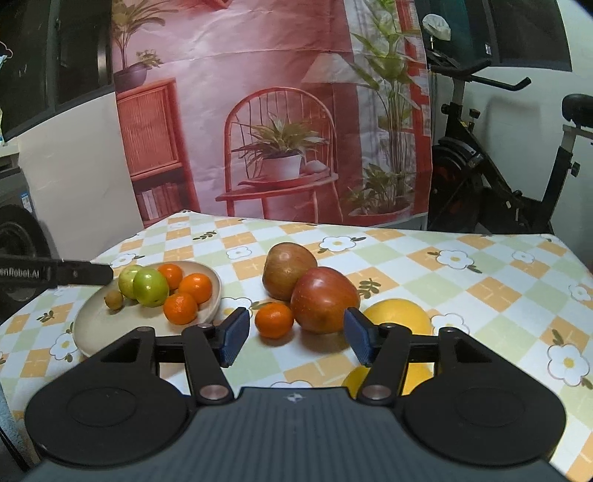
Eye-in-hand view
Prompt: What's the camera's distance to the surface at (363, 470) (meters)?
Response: Its depth is about 0.03 meters.

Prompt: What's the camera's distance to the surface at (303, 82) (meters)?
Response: Its depth is about 0.85 meters.

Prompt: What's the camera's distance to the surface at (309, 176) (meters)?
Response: Its depth is about 1.00 meters.

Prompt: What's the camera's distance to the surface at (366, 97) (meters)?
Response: Its depth is about 0.94 meters.

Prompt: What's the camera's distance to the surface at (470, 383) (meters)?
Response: Its depth is about 0.05 meters.

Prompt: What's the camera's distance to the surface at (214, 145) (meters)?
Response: Its depth is about 0.84 meters.

